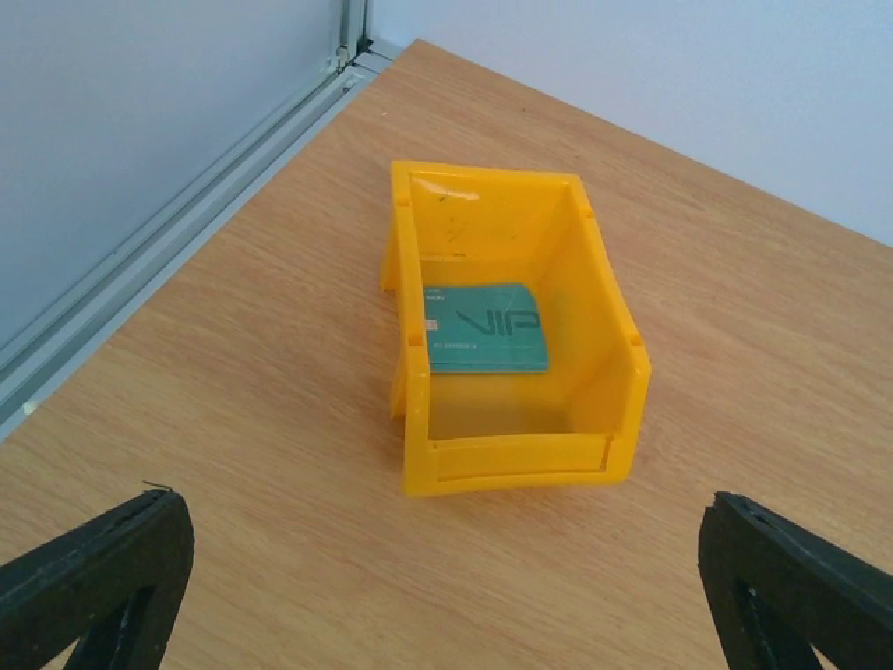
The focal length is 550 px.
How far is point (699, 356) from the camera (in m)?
0.384
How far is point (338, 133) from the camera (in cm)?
43.8
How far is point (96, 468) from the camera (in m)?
0.267
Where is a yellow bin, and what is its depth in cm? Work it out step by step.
Pixel: (469, 226)
Endpoints: (506, 170), (526, 485)
Size in the image = sqrt((526 - 506)**2 + (485 - 170)**2) = 316 px
Physical size ~ 18.2 cm
Depth = focal length * physical size / size in the image = 550 * 18.2 / 316 = 31.7 cm
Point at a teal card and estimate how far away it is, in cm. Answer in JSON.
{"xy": [484, 328], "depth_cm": 35.2}
